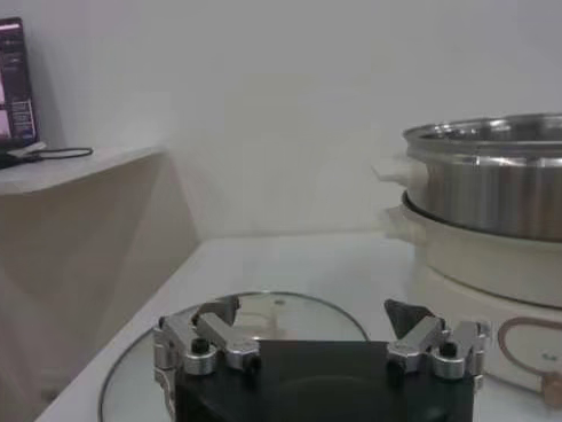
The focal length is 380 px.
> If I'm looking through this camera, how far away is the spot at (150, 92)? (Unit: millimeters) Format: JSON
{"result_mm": 766}
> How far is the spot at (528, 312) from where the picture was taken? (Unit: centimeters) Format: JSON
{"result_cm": 29.9}
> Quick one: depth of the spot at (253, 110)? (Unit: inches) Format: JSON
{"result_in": 29.1}
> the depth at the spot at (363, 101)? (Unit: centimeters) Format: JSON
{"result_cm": 69.5}
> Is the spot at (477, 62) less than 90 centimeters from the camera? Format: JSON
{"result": true}
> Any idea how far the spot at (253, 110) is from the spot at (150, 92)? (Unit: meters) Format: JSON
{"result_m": 0.214}
